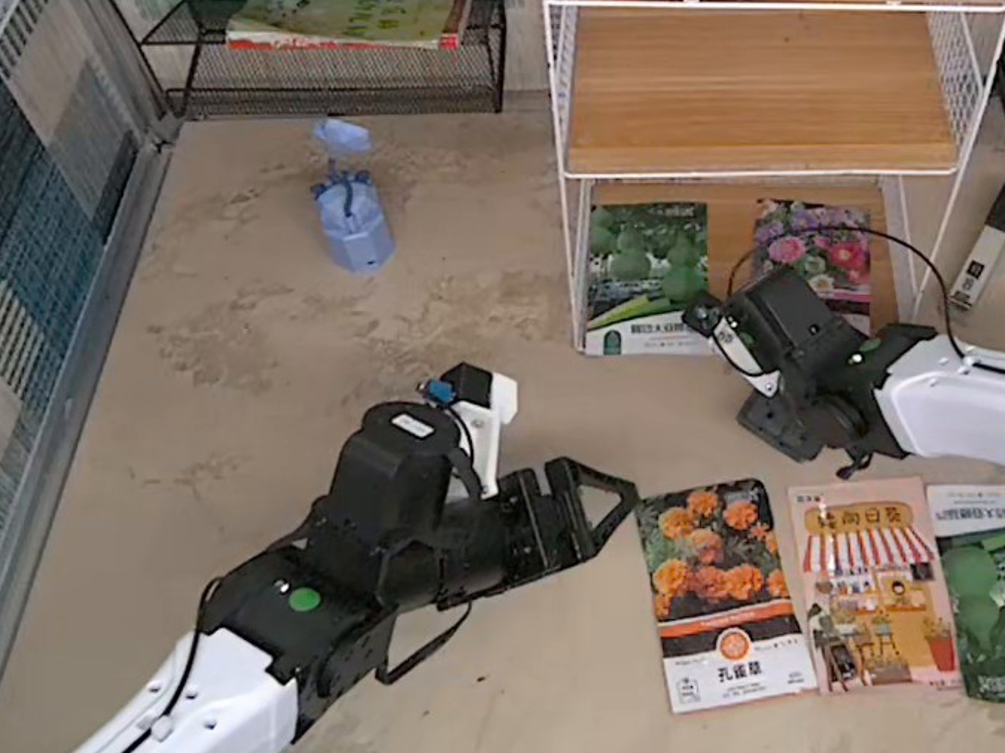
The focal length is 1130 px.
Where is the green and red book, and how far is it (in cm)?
(436, 24), 102.2 cm
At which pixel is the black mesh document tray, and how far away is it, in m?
(195, 78), 1.143 m
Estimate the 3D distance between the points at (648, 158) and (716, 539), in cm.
31.9
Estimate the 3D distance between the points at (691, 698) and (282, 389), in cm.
45.1
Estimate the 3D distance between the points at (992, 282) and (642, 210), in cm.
33.9
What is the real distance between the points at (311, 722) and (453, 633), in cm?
12.7
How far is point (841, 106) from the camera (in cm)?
87.2
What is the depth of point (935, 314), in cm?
105.0
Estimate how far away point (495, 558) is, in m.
0.70
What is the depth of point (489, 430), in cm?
75.2
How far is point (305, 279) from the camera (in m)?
1.08
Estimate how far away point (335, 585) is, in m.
0.60
